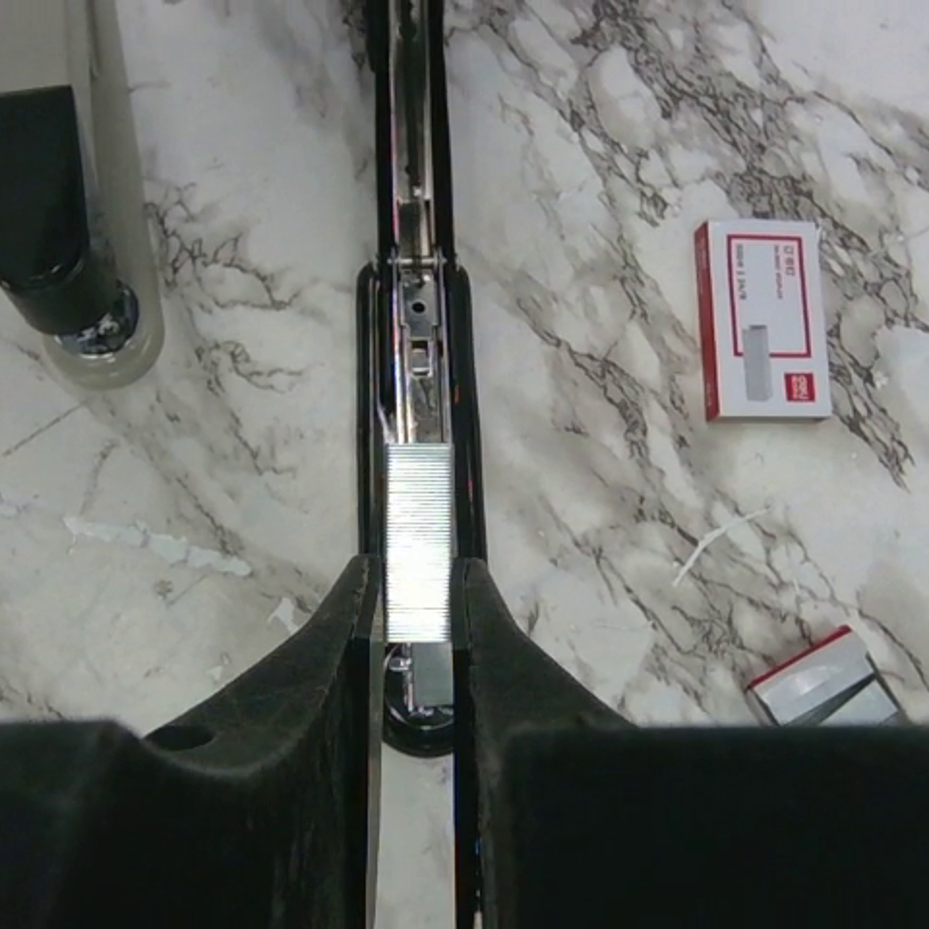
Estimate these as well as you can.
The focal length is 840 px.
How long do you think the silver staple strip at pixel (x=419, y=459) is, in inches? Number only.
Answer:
1.4
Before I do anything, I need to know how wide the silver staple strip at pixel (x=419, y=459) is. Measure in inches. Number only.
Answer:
0.5
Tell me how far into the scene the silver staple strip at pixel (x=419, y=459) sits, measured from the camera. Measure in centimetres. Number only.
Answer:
15.8
